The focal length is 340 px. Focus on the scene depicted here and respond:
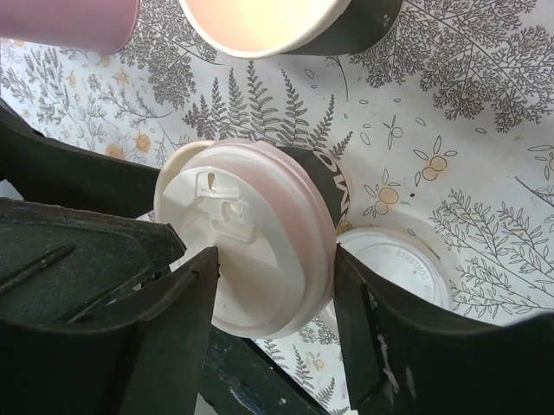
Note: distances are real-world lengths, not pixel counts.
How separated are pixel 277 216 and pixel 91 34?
0.280 m

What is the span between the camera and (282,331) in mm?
147

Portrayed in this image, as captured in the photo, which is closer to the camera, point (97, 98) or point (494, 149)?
point (494, 149)

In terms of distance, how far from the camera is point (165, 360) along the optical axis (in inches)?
3.15

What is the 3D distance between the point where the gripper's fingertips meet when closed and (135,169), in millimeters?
97

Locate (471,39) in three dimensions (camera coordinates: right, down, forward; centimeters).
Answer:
(10.5, -9.3, 18.2)

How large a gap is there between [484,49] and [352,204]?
0.117m

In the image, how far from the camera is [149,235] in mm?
119

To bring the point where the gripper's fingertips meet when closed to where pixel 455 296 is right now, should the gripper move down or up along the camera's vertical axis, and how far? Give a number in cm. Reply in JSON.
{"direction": "down", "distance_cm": 3.6}

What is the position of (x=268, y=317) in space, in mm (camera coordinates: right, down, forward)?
(-4, 46, 145)

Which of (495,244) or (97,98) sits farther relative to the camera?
(97,98)

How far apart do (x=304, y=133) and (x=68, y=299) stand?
183 mm

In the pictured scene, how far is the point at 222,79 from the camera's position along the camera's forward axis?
10.76 inches

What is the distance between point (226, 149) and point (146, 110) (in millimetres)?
228

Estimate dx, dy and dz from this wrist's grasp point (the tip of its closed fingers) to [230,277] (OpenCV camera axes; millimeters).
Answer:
(-19, 10, 1)

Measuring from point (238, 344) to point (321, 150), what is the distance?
8.65 inches

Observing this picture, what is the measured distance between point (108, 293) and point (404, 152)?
18.2 cm

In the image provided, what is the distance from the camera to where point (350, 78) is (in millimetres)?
221

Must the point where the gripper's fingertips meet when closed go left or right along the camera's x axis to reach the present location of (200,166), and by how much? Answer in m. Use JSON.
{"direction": "left", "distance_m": 0.030}

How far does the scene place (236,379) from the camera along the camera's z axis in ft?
1.187

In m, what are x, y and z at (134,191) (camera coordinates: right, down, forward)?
(-0.081, -0.011, 0.192)

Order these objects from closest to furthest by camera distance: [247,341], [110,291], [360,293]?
[360,293] < [110,291] < [247,341]

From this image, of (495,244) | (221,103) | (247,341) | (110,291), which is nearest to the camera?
(110,291)

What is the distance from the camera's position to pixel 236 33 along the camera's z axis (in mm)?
149

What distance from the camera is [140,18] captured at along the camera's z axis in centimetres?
30.4

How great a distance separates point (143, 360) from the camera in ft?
0.219

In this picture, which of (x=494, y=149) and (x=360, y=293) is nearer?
(x=360, y=293)
